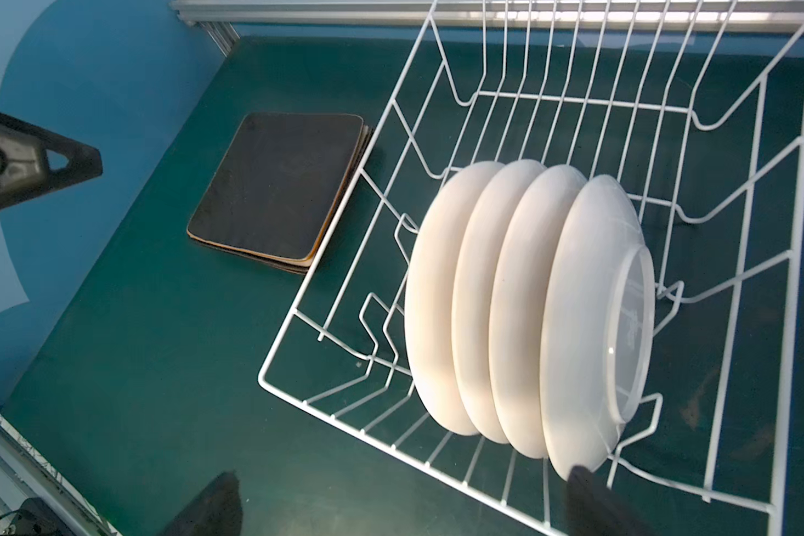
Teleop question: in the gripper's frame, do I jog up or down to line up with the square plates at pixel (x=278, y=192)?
Down.
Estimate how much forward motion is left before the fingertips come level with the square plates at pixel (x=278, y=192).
Around 41.5 cm.
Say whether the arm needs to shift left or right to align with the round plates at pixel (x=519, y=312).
Right.
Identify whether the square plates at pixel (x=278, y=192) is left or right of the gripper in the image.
Left.
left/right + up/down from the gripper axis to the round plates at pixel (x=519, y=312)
7.2 cm right, then 2.2 cm down.
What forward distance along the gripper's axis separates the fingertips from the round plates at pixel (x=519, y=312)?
Around 11.2 cm.
